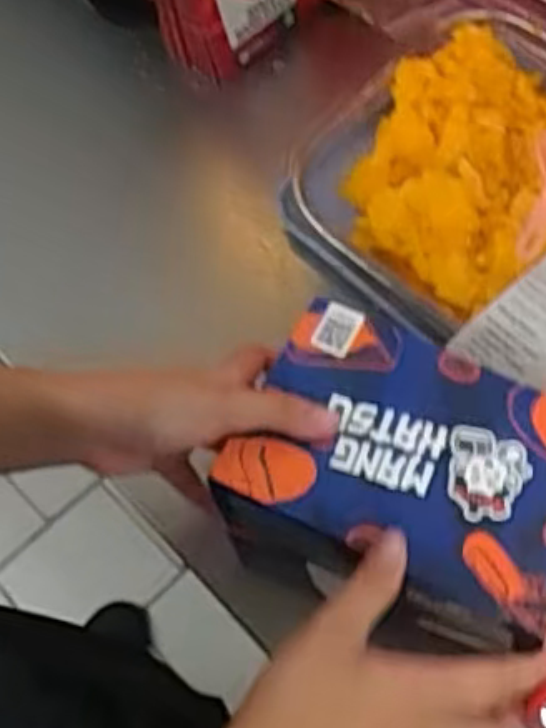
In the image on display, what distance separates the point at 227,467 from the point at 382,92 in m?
0.304

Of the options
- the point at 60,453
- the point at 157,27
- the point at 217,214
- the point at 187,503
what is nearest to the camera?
the point at 60,453

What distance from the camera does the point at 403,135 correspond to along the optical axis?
2.092ft

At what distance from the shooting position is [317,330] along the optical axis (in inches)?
19.85

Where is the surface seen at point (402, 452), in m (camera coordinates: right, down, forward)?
(0.062, 0.042, 0.467)

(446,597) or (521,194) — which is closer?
(446,597)

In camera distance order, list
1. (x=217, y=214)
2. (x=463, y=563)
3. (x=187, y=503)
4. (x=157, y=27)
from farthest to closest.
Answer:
(x=217, y=214), (x=157, y=27), (x=187, y=503), (x=463, y=563)

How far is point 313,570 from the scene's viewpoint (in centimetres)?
50.7

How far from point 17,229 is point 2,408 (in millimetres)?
564

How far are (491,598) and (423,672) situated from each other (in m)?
0.046

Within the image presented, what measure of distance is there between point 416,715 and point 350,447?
5.00 inches

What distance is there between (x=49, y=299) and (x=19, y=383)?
55.4cm

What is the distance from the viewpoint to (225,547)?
56.1cm

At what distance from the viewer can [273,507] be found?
0.467 m

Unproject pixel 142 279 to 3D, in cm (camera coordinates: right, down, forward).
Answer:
(-12.6, -8.4, 98.2)

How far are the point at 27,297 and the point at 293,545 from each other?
0.600 m

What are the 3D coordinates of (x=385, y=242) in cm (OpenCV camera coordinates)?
(7.1, -7.7, 61.3)

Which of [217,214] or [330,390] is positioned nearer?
[330,390]

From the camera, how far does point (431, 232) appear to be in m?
0.589

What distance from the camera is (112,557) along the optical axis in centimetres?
145.7

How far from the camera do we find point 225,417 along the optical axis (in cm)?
47.4

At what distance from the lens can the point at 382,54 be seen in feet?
2.429

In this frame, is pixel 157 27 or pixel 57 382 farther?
pixel 157 27
